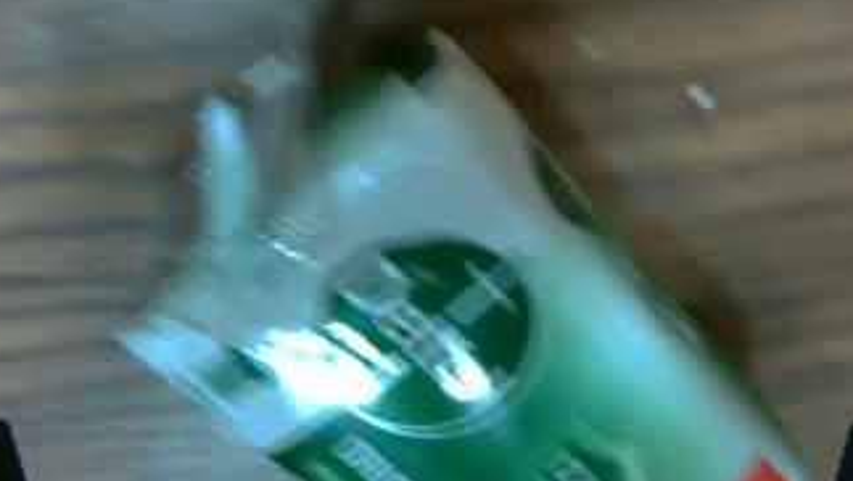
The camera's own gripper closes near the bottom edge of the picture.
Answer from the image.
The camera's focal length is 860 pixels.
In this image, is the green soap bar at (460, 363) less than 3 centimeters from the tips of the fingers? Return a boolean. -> true
